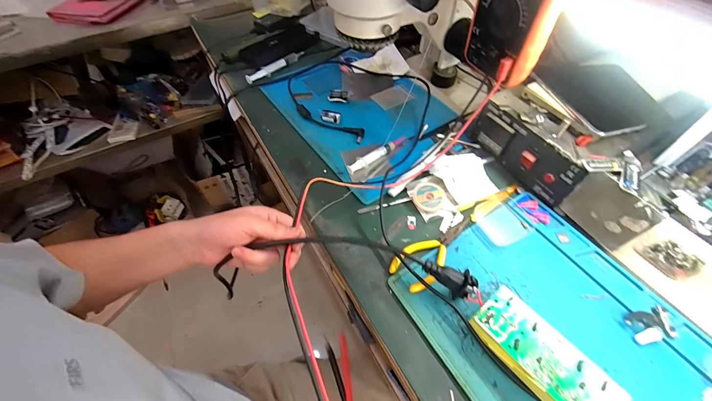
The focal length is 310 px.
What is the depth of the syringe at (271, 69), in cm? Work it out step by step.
Edges: (246, 81), (304, 53)
True span across the view: about 13.0 cm
Span in pixels = sqrt((304 - 246)^2 + (81 - 53)^2) = 64 px
Depth = focal length * true span / span in pixels = 310 * 13.0 / 64 = 63.0 cm
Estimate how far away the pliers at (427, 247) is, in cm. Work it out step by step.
Edges: (389, 272), (468, 218)
True span across the view: about 12.1 cm
Span in pixels = sqrt((468 - 389)^2 + (272 - 218)^2) = 96 px
Depth = focal length * true span / span in pixels = 310 * 12.1 / 96 = 39.1 cm
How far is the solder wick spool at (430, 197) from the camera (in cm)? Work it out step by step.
Edges: (410, 196), (446, 196)
True span across the view: about 5.1 cm
Span in pixels = 446 - 410 = 36 px
Depth = focal length * true span / span in pixels = 310 * 5.1 / 36 = 43.9 cm
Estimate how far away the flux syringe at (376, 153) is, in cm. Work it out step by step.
Edges: (348, 169), (405, 140)
True span across the view: about 10.1 cm
Span in pixels = sqrt((405 - 348)^2 + (169 - 140)^2) = 64 px
Depth = focal length * true span / span in pixels = 310 * 10.1 / 64 = 48.9 cm
